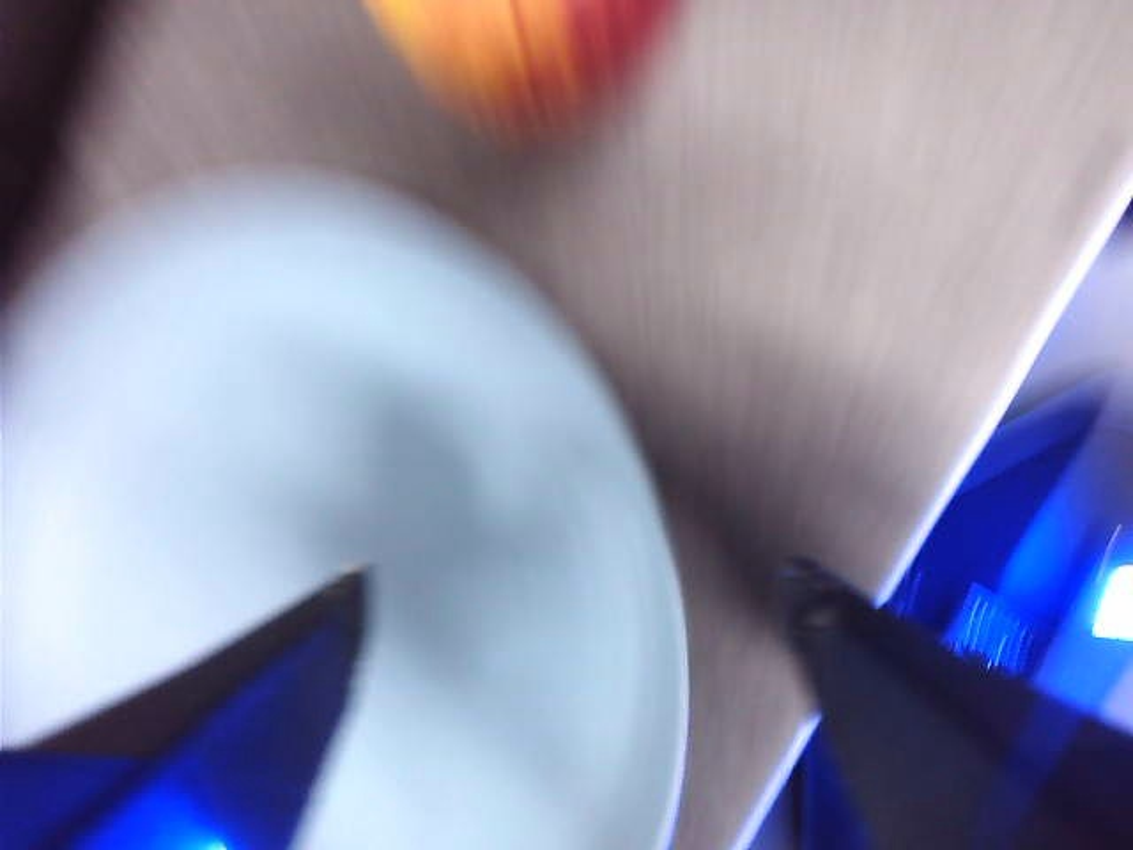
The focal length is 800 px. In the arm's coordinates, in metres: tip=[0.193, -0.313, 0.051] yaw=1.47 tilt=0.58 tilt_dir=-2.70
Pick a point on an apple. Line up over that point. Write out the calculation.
Apple: at (516, 54)
Where the gripper would land: (646, 573)
Gap right in the image ≈ -0.016 m
Gap up in the image ≈ 0.104 m
Image right, in the arm's axes = (cos(yaw), sin(yaw)) = (cos(1.47), sin(1.47)) = (0.101, 0.995)
Image up, in the arm's axes = (-sin(yaw), cos(yaw)) = (-0.995, 0.101)
Move = gap right × image right + gap up × image up = -0.016 × (0.101, 0.995) + 0.104 × (-0.995, 0.101) = (-0.105, -0.005) m
Target = tip + move = (0.193, -0.313) + (-0.105, -0.005) = (0.088, -0.318) m
Length of the move = √((-0.105)² + (-0.005)²) = 0.105 m
Lined up already (within 0.02 m)? 0.105 ≥ 0.02, so no
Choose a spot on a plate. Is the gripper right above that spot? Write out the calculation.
Plate: at (268, 461)
Where the gripper would land: (646, 573)
Gap right in the image ≈ -0.100 m
Gap up in the image ≈ 0.029 m
Image right, in the arm's axes = (cos(yaw), sin(yaw)) = (cos(1.47), sin(1.47)) = (0.101, 0.995)
Image up, in the arm's axes = (-sin(yaw), cos(yaw)) = (-0.995, 0.101)
Move = gap right × image right + gap up × image up = -0.100 × (0.101, 0.995) + 0.029 × (-0.995, 0.101) = (-0.039, -0.097) m
Target = tip + move = (0.193, -0.313) + (-0.039, -0.097) = (0.154, -0.410) m
Length of the move = √((-0.039)² + (-0.097)²) = 0.105 m
Lined up (within 0.02 m)? 0.105 ≥ 0.02, so no
